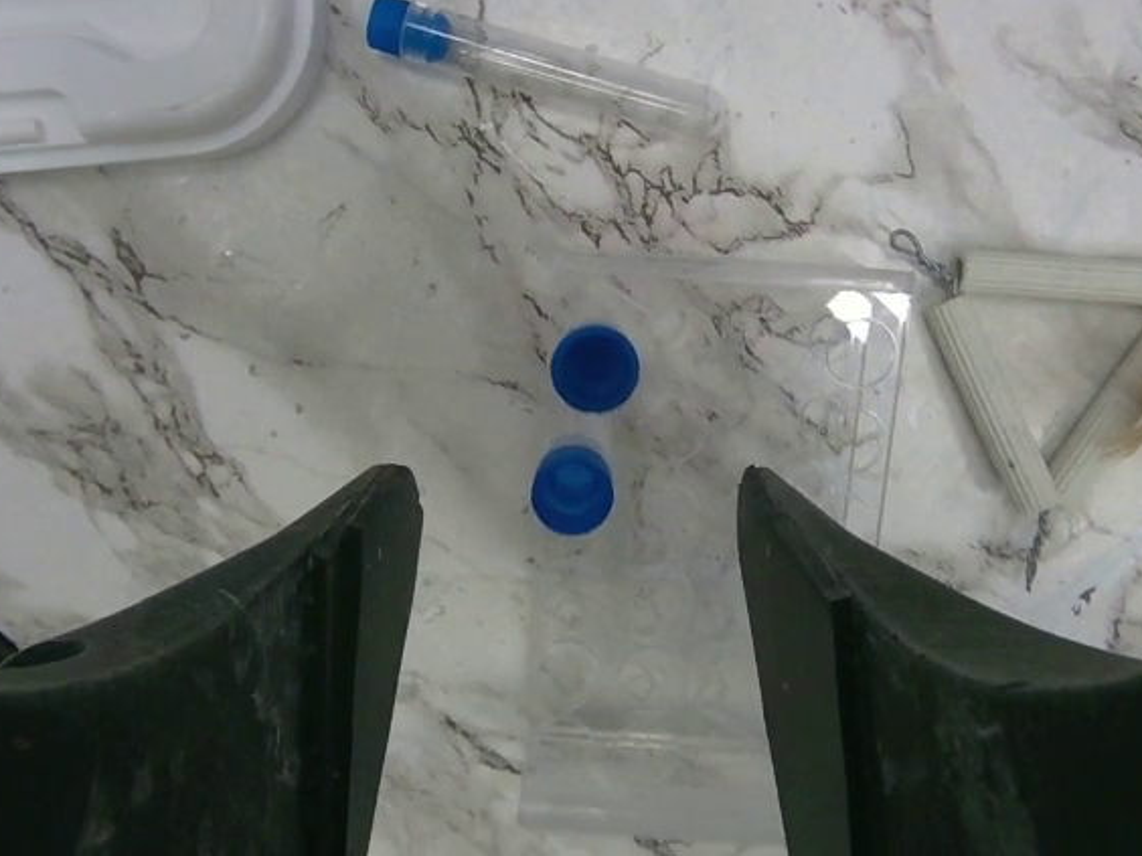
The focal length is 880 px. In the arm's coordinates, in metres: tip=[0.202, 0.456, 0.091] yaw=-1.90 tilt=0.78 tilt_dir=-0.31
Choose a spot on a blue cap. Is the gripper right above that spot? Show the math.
Blue cap: pixel (574, 480)
Where the gripper would land: (575, 487)
Offset right in the picture ≈ 0.001 m
Offset up in the picture ≈ 0.004 m
Picture right, in the arm's axes = (cos(yaw), sin(yaw)) = (cos(-1.90), sin(-1.90)) = (-0.323, -0.946)
Picture up, in the arm's axes = (-sin(yaw), cos(yaw)) = (0.946, -0.323)
Move = offset right × picture right + offset up × picture up = 0.001 × (-0.323, -0.946) + 0.004 × (0.946, -0.323) = (0.003, -0.002) m
Target = tip + move = (0.202, 0.456) + (0.003, -0.002) = (0.205, 0.454) m
Length of the move = √(0.003² + (-0.002)²) = 0.004 m
Lined up (within 0.02 m)? 0.004 < 0.02, so yes
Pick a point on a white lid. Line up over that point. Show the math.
White lid: pixel (19, 27)
Where the gripper would land: (575, 487)
Offset right in the picture ≈ -0.127 m
Offset up in the picture ≈ 0.094 m
Picture right, in the arm's axes = (cos(yaw), sin(yaw)) = (cos(-1.90), sin(-1.90)) = (-0.323, -0.946)
Picture up, in the arm's axes = (-sin(yaw), cos(yaw)) = (0.946, -0.323)
Move = offset right × picture right + offset up × picture up = -0.127 × (-0.323, -0.946) + 0.094 × (0.946, -0.323) = (0.130, 0.090) m
Target = tip + move = (0.202, 0.456) + (0.130, 0.090) = (0.332, 0.546) m
Length of the move = √(0.130² + 0.090²) = 0.158 m
Lined up before moving (within 0.02 m)? 0.158 ≥ 0.02, so no
